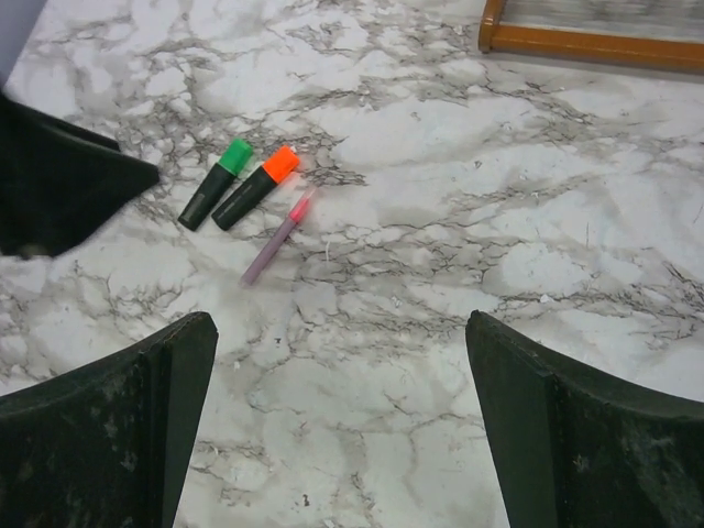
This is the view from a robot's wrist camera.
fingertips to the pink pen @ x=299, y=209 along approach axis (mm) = 229
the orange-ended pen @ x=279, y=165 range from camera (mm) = 427
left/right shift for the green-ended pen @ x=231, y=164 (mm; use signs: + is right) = -120
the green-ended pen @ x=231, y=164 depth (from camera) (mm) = 442
